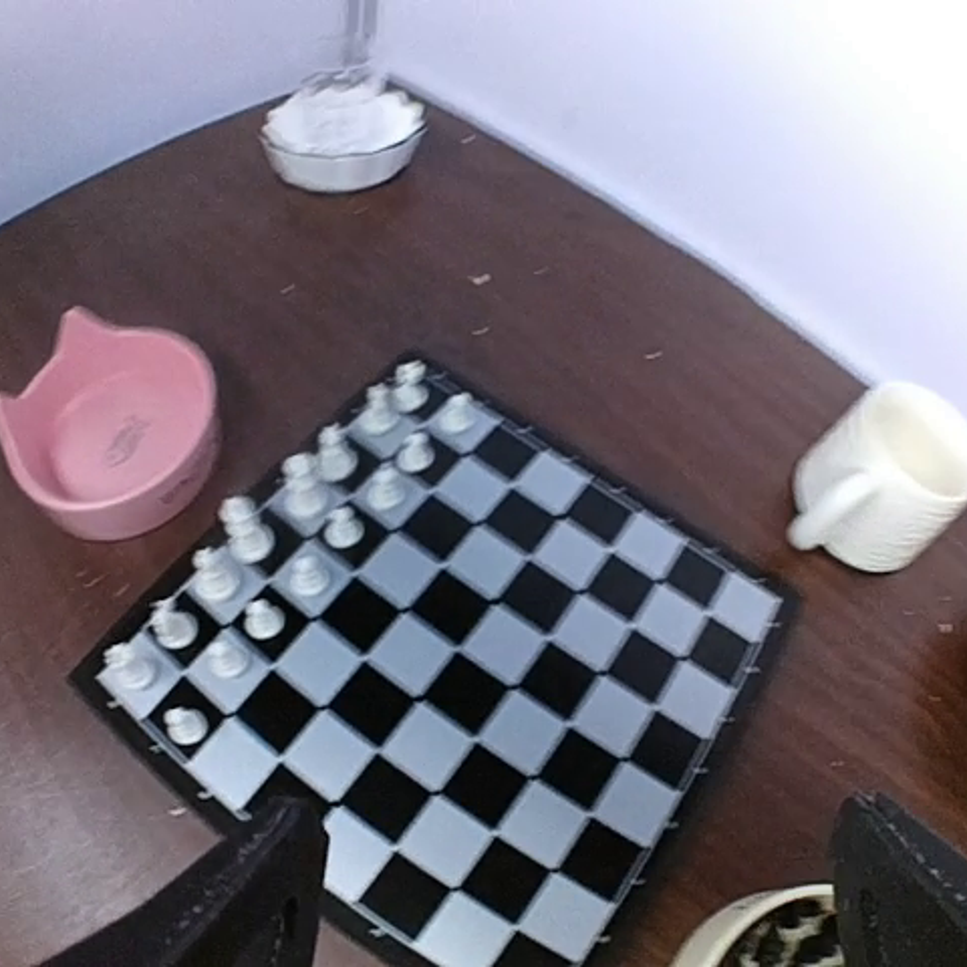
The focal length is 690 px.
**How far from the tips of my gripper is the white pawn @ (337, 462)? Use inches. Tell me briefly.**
Around 11.5in to the white pawn @ (337, 462).

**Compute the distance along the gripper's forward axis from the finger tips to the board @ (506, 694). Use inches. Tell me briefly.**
About 7.2in.

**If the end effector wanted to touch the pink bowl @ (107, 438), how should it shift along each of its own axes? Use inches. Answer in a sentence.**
It's 10.8in left, 1.1in down and 10.2in forward in the gripper's frame.

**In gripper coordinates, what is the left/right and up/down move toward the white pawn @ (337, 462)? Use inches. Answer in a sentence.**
It's 4.9in left and 1.8in down.

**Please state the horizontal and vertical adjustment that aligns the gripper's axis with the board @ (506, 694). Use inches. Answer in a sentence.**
In gripper coordinates, pointing the fingers straight at the board @ (506, 694) calls for a shift of 1.2in left and 5.2in down.

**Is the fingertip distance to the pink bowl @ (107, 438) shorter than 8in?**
no

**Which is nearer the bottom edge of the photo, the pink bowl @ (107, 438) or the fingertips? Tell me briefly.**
The fingertips are closer to the bottom edge than the pink bowl @ (107, 438).

